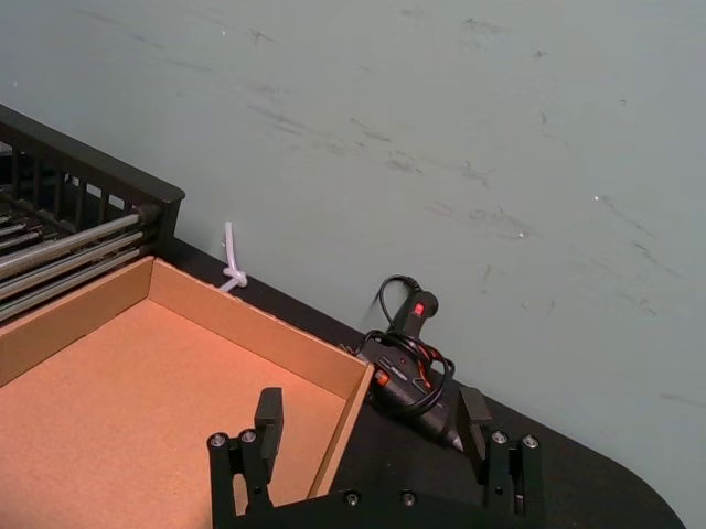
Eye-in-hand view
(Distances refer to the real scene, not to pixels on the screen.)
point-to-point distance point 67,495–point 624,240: 408 millimetres
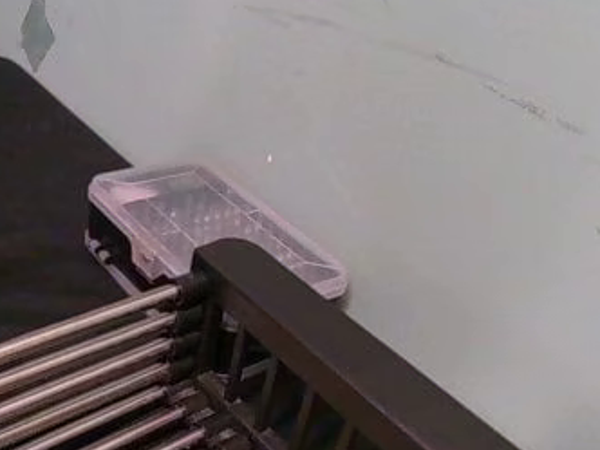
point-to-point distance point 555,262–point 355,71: 144 millimetres
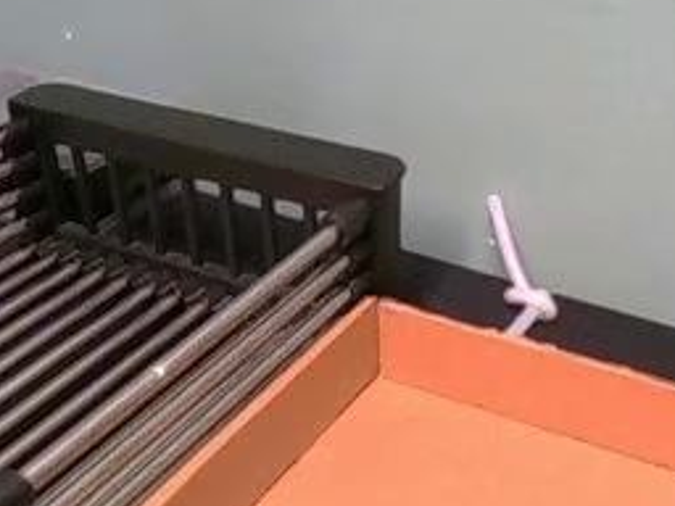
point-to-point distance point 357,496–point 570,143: 198 millimetres
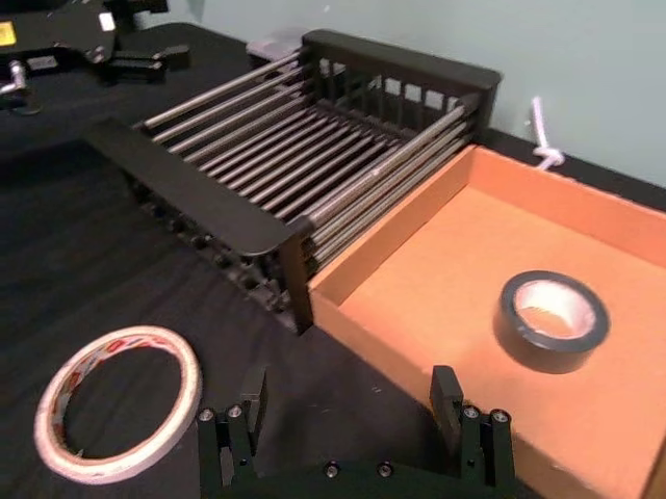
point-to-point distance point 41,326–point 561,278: 358 millimetres
